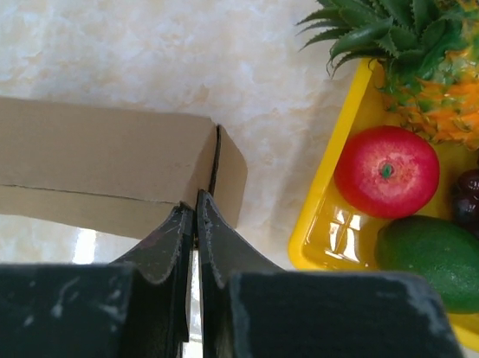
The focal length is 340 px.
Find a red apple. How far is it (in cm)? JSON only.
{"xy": [387, 174], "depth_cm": 25.0}
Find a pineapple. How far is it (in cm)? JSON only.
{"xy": [425, 46], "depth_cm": 22.9}
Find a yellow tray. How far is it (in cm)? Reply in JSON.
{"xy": [333, 237], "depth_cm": 31.2}
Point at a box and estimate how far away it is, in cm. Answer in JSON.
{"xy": [104, 169], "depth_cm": 14.3}
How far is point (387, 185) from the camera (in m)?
0.250
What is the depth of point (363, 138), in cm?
26.6
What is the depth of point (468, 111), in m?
0.230
